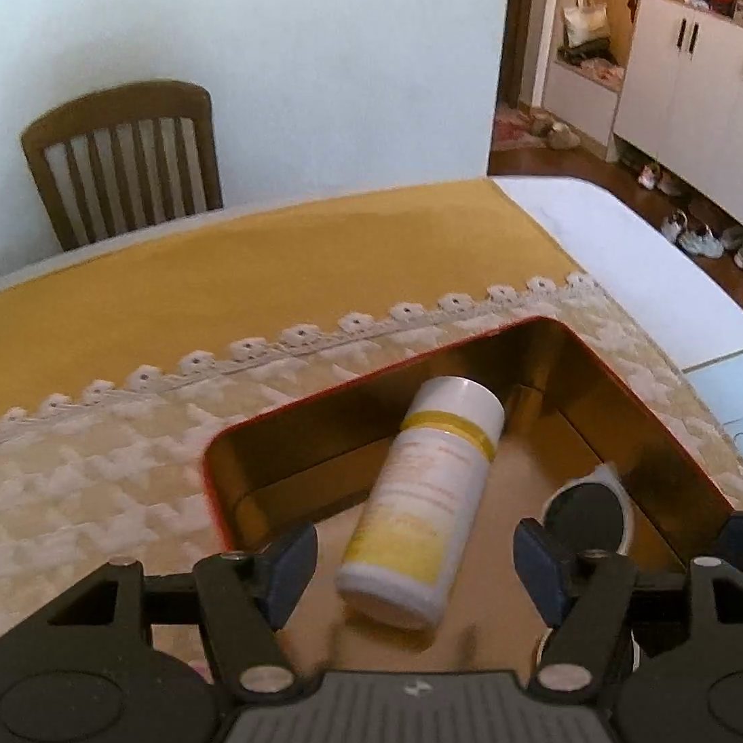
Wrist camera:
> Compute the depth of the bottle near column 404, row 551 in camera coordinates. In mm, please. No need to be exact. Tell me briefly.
The bottle near column 404, row 551 sits about 176 mm away.
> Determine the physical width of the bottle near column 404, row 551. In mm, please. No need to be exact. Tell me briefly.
About 41 mm across.
